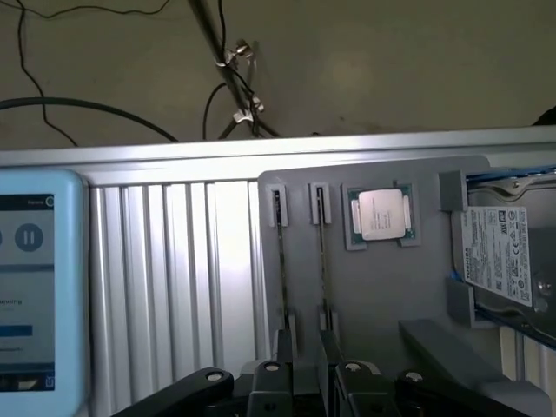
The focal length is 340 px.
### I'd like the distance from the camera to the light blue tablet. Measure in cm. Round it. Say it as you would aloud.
Twenty-eight centimetres.

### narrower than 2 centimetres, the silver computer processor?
No.

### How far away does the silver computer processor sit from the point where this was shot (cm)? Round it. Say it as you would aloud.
Twenty-nine centimetres.

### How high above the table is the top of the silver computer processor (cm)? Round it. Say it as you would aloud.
Two centimetres.

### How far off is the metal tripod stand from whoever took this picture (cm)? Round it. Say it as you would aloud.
Seventy-seven centimetres.

